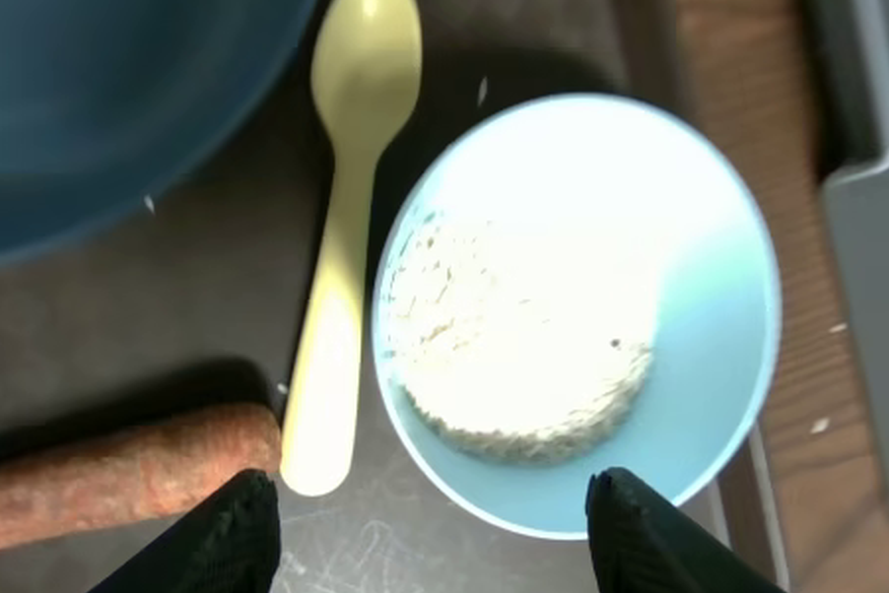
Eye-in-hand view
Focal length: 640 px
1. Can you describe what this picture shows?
A light blue bowl with pale, grainy contents sits on a dark surface beside a pale yellow spoon, an orange carrot-like object and part of a dark blue dish, with two black gripper tips at the bottom edge.
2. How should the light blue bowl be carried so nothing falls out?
Keep it upright and level.
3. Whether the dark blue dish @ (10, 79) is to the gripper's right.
no
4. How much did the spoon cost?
The photo can't tell us what the spoon cost.
